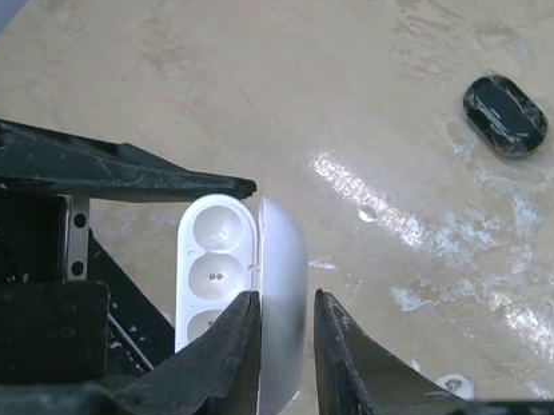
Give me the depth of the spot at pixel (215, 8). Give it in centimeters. approximately 52.1 cm
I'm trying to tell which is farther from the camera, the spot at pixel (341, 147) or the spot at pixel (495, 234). the spot at pixel (341, 147)
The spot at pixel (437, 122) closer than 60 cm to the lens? yes
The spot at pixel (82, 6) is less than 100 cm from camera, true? yes
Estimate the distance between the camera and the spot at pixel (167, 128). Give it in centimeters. approximately 49.3 cm
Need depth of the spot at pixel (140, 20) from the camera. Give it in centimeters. approximately 55.0 cm
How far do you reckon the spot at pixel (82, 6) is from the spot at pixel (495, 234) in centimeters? approximately 49.1 cm
